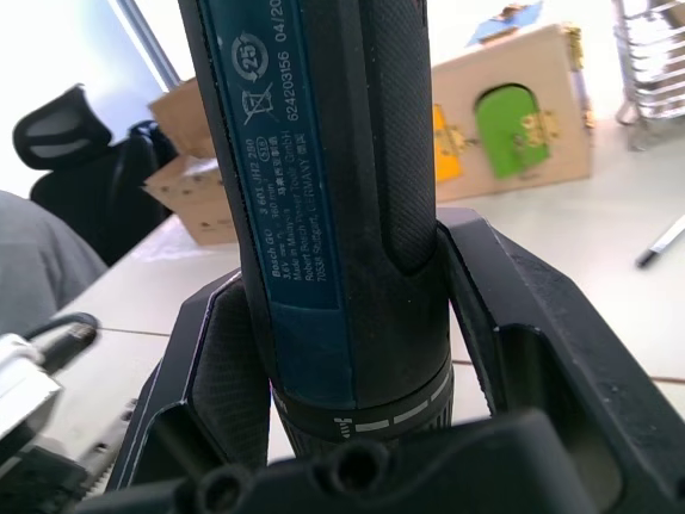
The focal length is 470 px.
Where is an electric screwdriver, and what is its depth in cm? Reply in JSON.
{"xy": [309, 45], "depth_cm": 5.7}
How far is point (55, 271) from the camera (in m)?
0.922
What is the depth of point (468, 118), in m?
0.371
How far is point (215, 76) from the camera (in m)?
0.062
